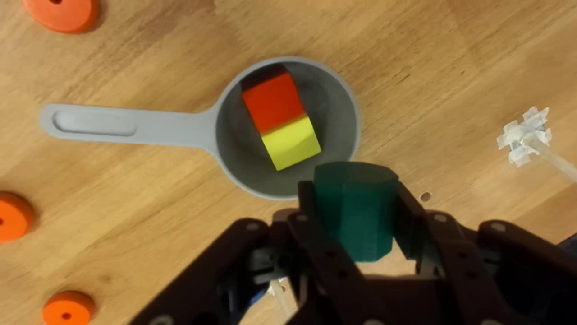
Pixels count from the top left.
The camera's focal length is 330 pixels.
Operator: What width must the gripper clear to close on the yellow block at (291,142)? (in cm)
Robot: About 3.3 cm
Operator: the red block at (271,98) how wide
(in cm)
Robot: About 3.2 cm
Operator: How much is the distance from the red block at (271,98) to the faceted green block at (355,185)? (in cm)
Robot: About 8.5 cm
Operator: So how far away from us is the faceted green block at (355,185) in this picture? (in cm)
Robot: About 14.3 cm
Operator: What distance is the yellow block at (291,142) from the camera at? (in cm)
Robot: About 21.9 cm
